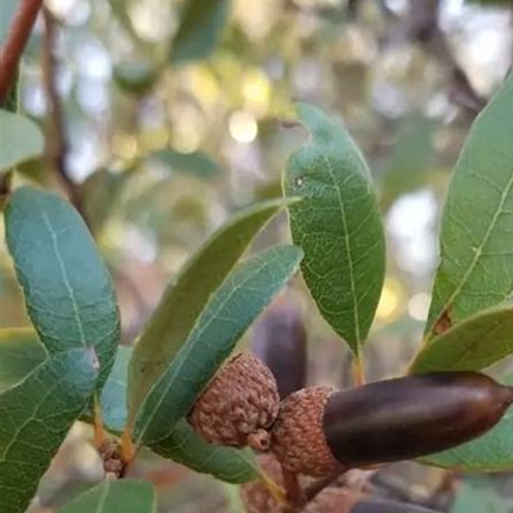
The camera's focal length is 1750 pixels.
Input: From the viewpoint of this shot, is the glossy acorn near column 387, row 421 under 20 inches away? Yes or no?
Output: Yes
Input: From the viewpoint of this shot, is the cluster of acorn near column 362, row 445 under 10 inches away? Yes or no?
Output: Yes
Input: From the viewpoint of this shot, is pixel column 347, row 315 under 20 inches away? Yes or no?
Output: Yes
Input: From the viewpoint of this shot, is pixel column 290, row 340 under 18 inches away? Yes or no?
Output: Yes
